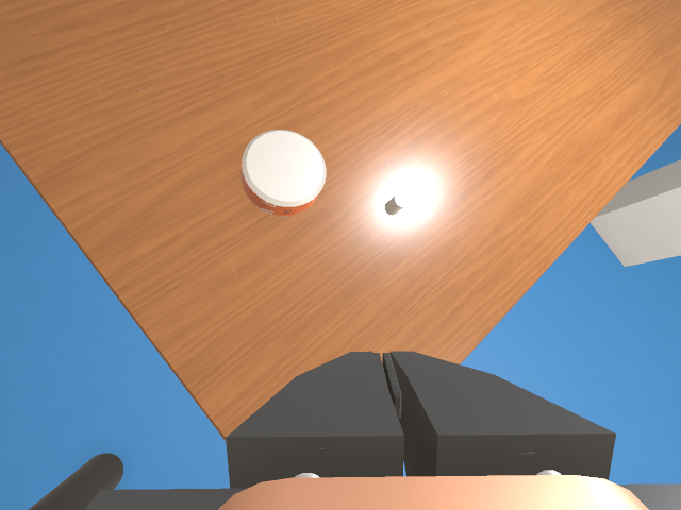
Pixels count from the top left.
[request] Tell me the distance from the viewpoint to the surface at column 147, row 184.
[reply] approx. 35.3 cm
[request] Tell me the distance from the viewpoint to the surface at column 667, row 105.
[reply] approx. 64.2 cm
[request] Tell me the distance from the viewpoint to the can located at column 282, row 172.
[reply] approx. 35.9 cm
[request] Tell me the distance from the viewpoint to the surface at column 520, row 11.
[reply] approx. 58.6 cm
